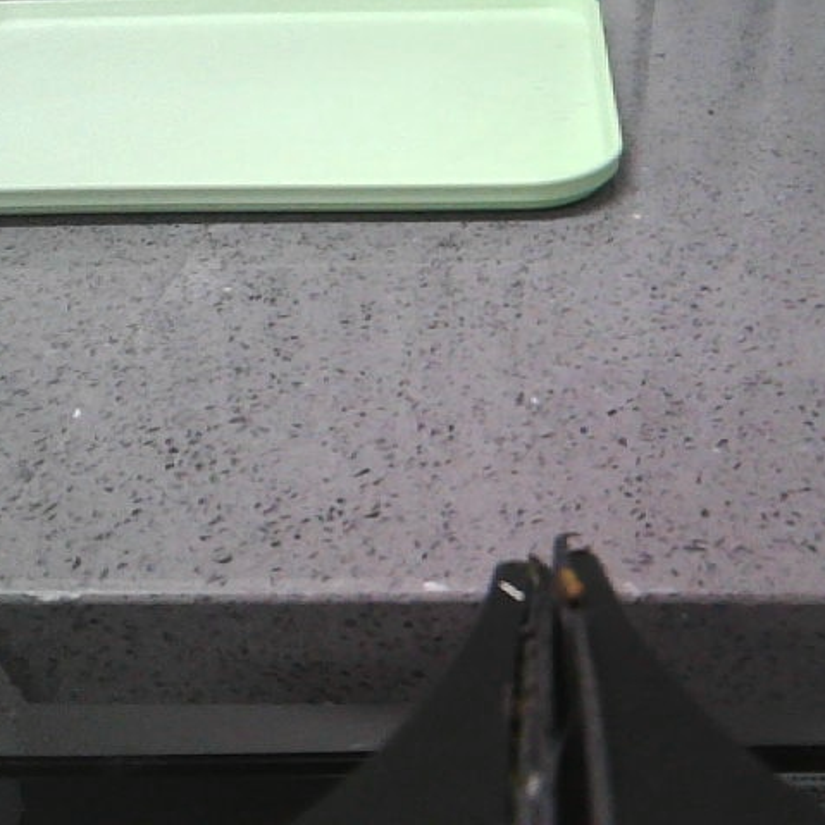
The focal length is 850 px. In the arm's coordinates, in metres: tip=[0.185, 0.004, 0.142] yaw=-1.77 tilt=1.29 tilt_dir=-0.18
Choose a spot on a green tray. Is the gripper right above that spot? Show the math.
Green tray: at (131, 102)
Spot straight below the gripper: (567, 773)
Error right in the image ≈ -0.186 m
Error up in the image ≈ 0.310 m
Image right, in the arm's axes = (cos(yaw), sin(yaw)) = (cos(-1.77), sin(-1.77)) = (-0.198, -0.980)
Image up, in the arm's axes = (-sin(yaw), cos(yaw)) = (0.980, -0.198)
Move = error right × image right + error up × image up = -0.186 × (-0.198, -0.980) + 0.310 × (0.980, -0.198) = (0.341, 0.121) m
Target = tip + move = (0.185, 0.004) + (0.341, 0.121) = (0.526, 0.125) m
Distance to move = √(0.341² + 0.121²) = 0.362 m
Lined up (within 0.02 m)? 0.362 ≥ 0.02, so no
